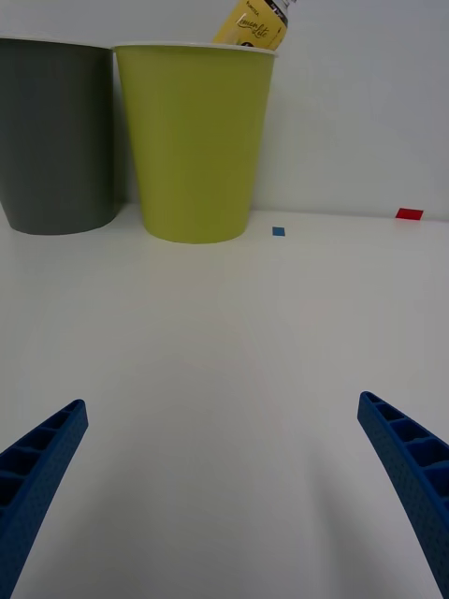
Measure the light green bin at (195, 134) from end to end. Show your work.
Physical size ≈ 22.7 cm
Edge pixels: (195, 45), (195, 242)
Apparent size = 242 − 45 = 197 px
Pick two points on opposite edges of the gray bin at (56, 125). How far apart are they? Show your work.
Physical size ≈ 22.9 cm
Edge pixels: (58, 43), (58, 234)
Apparent size = 234 − 43 = 191 px
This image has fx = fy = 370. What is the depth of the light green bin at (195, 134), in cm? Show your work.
Distance = focal length × physical size / apparent size = 370 × 22.7 / 197 = 42.6 cm
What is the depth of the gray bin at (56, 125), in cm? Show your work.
Distance = focal length × physical size / apparent size = 370 × 22.9 / 191 = 44.4 cm
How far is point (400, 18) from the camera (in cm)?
50.5
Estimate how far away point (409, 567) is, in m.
0.18
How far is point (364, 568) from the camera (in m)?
0.17
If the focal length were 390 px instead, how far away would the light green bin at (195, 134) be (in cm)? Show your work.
Distance = focal length × physical size / apparent size = 390 × 22.7 / 197 = 44.9 cm
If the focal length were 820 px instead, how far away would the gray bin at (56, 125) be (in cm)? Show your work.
Distance = focal length × physical size / apparent size = 820 × 22.9 / 191 = 98.3 cm
